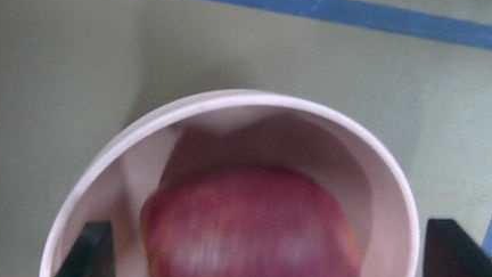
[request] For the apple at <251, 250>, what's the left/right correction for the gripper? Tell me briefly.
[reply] For the apple at <251, 250>: 0.5 centimeters left.
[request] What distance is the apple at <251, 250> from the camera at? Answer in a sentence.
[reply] I'd say 15.5 centimeters.
